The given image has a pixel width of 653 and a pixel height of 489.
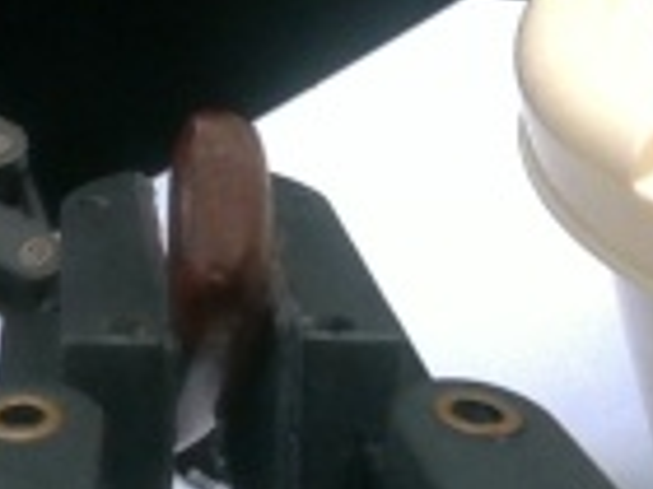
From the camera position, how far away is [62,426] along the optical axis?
0.069 meters

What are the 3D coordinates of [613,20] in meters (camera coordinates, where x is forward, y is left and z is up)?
(0.202, -0.051, 0.042)

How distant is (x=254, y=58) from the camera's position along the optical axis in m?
1.366

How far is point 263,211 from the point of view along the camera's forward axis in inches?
3.55

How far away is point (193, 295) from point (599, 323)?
0.299 metres

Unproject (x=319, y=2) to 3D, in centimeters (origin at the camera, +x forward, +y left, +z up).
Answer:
(139.9, 1.4, 33.0)

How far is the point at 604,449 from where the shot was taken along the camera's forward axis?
321 millimetres

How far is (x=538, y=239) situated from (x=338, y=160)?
0.126m

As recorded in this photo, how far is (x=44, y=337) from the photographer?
0.087 metres

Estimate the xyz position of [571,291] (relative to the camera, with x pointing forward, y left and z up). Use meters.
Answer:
(0.385, -0.082, -0.016)

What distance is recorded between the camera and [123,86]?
125.9 cm

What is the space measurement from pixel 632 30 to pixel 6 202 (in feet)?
0.385

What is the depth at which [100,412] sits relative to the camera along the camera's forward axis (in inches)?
2.81

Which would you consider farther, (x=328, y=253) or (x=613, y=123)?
(x=613, y=123)

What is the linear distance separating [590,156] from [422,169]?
1.025ft

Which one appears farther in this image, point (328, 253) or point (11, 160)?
point (11, 160)

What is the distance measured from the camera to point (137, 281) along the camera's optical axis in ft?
0.284

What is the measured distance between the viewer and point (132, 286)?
0.086 m

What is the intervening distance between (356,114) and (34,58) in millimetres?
741

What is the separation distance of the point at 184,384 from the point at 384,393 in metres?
0.019
